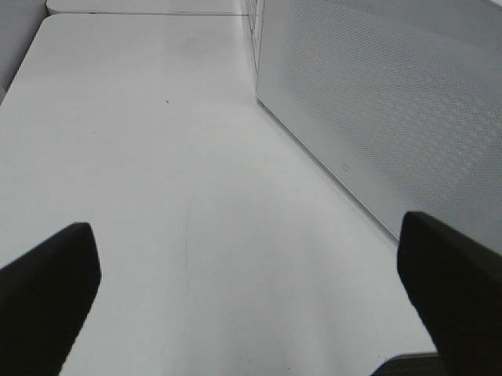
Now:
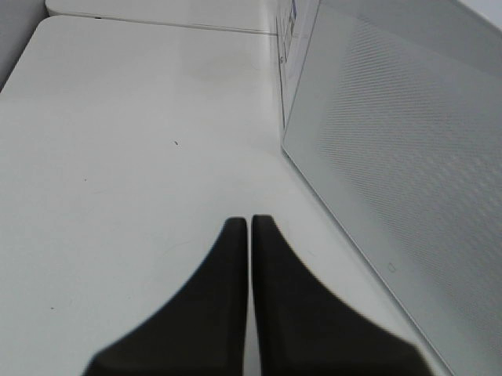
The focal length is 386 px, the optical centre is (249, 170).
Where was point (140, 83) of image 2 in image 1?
[132, 60]
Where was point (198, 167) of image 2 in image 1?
[187, 119]
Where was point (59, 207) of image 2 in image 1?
[74, 154]
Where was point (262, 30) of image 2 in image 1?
[235, 12]
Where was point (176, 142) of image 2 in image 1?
[166, 101]
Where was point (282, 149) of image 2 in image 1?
[257, 99]
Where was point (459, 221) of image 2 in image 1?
[381, 106]
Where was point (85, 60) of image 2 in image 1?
[85, 46]
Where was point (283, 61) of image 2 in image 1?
[253, 32]
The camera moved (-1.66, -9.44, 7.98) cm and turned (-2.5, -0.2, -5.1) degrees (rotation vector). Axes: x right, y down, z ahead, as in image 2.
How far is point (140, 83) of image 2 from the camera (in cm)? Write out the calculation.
Same point in image 1: (132, 60)
Lens distortion: small
With the camera's turn undone = (132, 60) rotated by (2.5, 0.2, 5.1) degrees = (143, 32)
Shift in y = 32 - 83 = -51 px
Pixels from centre = 32 - 170 = -138 px
Depth = (focal length × move down - pixels from centre × move ahead) / shift = (386 × (-9.44) - (-138) × 7.98) / (-51) = (-3643.84 - (-1101.24)) / (-51) = -2542.6 / (-51) = 49.9 cm
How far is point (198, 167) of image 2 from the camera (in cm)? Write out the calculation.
Same point in image 1: (187, 119)
Lens distortion: small
With the camera's turn undone = (187, 119) rotated by (2.5, 0.2, 5.1) degrees = (194, 97)
Shift in y = 97 - 167 = -70 px
Pixels from centre = 97 - 170 = -73 px
Depth = (focal length × move down - pixels from centre × move ahead) / shift = (386 × (-9.44) - (-73) × 7.98) / (-70) = (-3643.84 - (-582.54)) / (-70) = -3061.3 / (-70) = 43.7 cm
